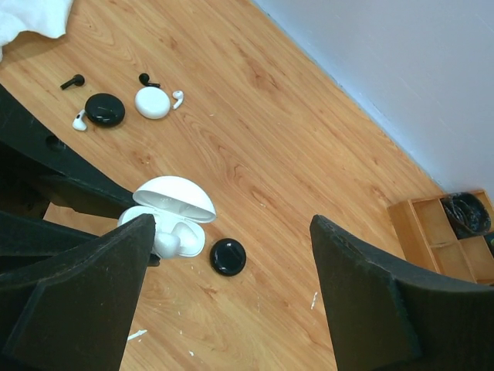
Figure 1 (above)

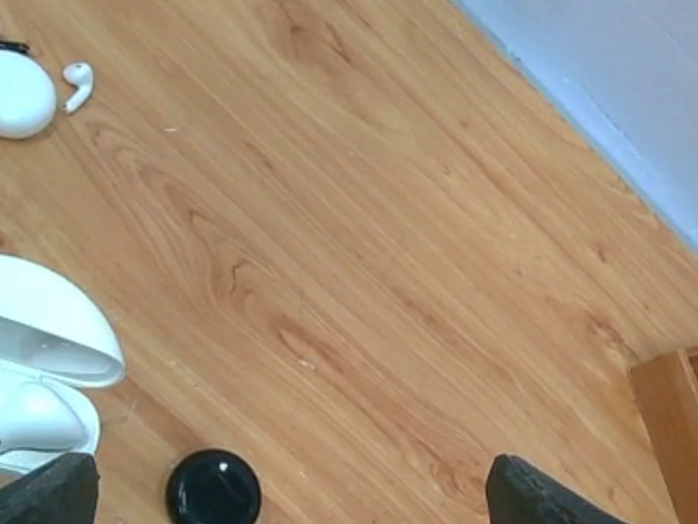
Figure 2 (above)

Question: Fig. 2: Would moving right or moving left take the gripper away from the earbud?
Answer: right

